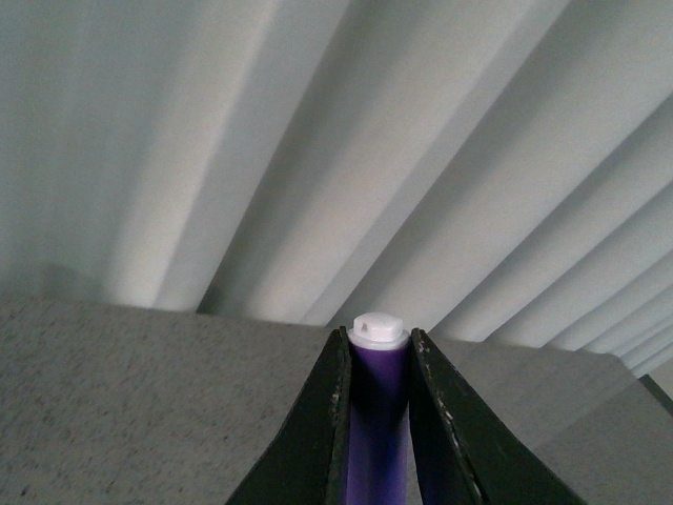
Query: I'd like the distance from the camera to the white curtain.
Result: 16.4 in
